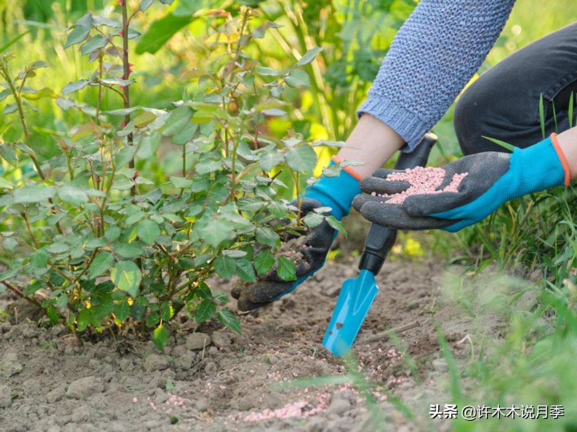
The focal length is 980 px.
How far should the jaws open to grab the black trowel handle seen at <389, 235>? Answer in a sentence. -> The true width of the black trowel handle seen at <389, 235> is 1.1 inches.
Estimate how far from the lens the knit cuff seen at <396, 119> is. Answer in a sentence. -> The knit cuff seen at <396, 119> appears at a camera distance of 45.1 inches.
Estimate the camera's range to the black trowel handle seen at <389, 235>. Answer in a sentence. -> Along the camera's viewing axis, the black trowel handle seen at <389, 235> is 45.1 inches out.
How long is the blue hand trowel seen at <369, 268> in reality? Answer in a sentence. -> Lengthwise, the blue hand trowel seen at <369, 268> comes in at around 11.1 inches.
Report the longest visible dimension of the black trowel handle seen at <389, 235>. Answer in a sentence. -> The physical length of the black trowel handle seen at <389, 235> comes to roughly 7.0 inches.
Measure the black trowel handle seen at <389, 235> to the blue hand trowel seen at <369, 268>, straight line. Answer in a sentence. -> The straight-line distance between the black trowel handle seen at <389, 235> and the blue hand trowel seen at <369, 268> is 1.8 inches.
